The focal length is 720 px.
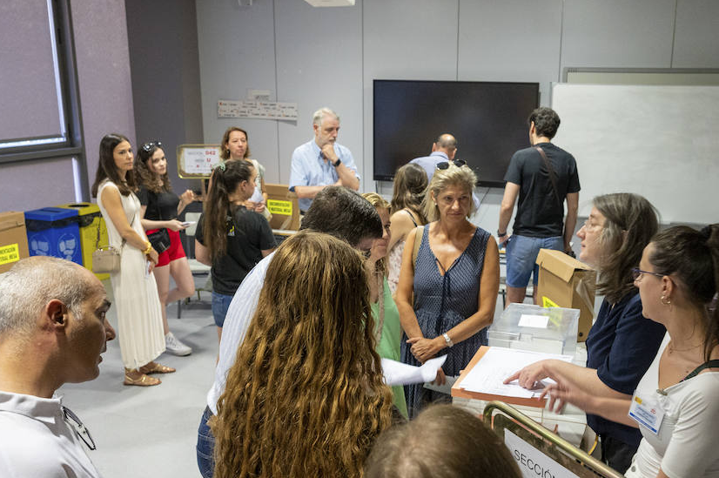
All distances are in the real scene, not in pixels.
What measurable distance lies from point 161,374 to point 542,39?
439cm

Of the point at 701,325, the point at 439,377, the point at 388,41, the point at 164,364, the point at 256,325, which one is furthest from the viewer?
the point at 388,41

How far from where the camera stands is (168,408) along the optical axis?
14.4 ft

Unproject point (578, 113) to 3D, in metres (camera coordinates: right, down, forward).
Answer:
(1.93, -1.10, 6.32)

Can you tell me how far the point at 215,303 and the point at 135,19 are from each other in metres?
4.99

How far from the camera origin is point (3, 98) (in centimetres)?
715

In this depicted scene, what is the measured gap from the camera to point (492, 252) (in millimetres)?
3045

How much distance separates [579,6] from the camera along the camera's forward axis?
6425 millimetres

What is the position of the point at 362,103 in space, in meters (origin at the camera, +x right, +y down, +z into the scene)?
(0.04, -1.36, 7.42)

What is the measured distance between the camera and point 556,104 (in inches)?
251

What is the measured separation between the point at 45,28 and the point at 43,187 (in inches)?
61.8

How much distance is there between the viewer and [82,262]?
607cm

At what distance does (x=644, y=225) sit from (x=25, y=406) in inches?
67.3

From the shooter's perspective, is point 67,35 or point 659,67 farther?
point 67,35

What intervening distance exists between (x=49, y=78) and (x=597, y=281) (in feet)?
22.6

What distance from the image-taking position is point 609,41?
6.38 m

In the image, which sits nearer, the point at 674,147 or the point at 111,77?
the point at 674,147

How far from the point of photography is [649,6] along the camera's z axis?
20.3 feet

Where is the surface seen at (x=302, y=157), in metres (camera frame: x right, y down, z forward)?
(-0.45, -0.65, 5.90)

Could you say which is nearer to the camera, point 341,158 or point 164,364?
point 164,364

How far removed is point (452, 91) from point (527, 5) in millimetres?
1009

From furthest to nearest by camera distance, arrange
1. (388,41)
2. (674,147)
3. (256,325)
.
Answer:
1. (388,41)
2. (674,147)
3. (256,325)

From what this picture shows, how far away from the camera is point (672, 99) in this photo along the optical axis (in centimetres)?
598
